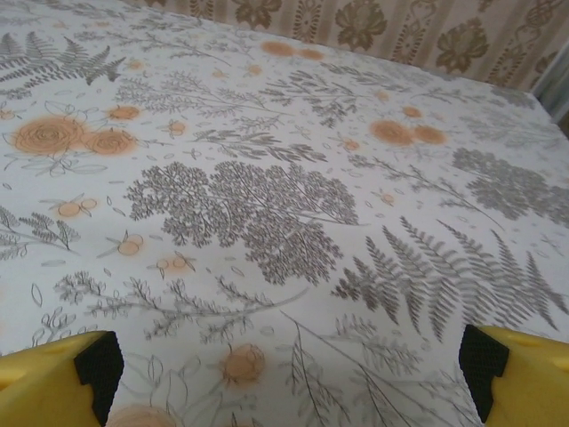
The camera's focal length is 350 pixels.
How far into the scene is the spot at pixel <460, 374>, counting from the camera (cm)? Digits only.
18.2
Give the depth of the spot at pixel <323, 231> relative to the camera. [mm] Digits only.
232
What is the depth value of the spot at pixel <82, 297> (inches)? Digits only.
6.8
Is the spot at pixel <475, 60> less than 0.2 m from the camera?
no
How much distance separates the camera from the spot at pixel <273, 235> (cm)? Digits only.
22.2
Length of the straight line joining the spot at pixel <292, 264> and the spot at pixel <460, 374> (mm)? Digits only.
107
